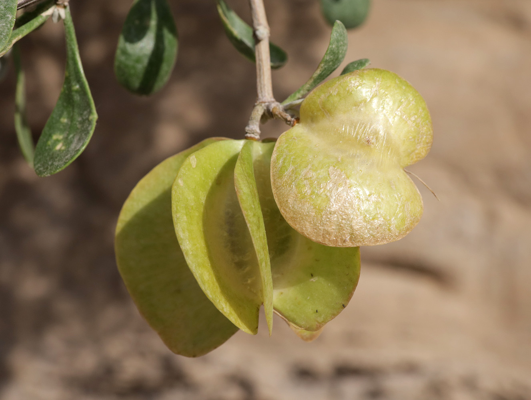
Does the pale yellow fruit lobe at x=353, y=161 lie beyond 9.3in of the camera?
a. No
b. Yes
a. No
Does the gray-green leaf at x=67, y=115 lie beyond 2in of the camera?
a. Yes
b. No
a. Yes
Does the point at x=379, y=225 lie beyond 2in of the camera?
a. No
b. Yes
b. Yes
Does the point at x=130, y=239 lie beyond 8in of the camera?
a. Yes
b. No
b. No
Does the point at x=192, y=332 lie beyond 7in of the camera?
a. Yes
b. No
b. No
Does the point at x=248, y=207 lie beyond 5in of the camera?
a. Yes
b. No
b. No
